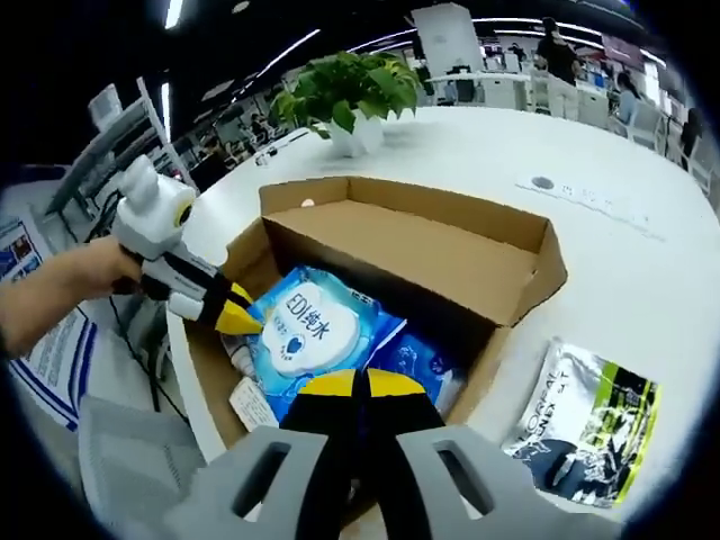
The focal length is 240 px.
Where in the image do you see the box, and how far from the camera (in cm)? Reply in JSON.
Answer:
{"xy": [494, 326], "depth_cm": 10.0}

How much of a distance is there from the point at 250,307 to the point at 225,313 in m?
0.04

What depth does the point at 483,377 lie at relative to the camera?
0.275ft

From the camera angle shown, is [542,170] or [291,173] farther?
[291,173]

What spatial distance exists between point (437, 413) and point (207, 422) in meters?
0.29

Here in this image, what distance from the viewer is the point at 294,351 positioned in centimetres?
16.1

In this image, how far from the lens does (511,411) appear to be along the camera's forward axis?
0.13 m

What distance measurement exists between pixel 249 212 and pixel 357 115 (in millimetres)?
377

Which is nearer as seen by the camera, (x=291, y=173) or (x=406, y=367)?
(x=406, y=367)

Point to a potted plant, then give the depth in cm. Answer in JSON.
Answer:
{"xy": [350, 97], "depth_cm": 43.2}

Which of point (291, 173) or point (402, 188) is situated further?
point (291, 173)

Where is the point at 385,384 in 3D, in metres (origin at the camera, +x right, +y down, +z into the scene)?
(0.010, 0.050, 0.091)

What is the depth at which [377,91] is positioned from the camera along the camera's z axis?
1.405 ft

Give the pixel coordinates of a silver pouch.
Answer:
(585, 417)

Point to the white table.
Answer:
[629, 249]

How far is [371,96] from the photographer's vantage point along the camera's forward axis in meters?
0.43

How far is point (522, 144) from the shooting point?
15.35 inches

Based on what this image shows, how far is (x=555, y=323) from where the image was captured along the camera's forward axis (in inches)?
6.10

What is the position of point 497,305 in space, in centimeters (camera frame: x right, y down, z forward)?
(7.4, 2.1, 11.2)

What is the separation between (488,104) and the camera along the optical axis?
2.08 m

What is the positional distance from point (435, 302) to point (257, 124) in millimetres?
6799
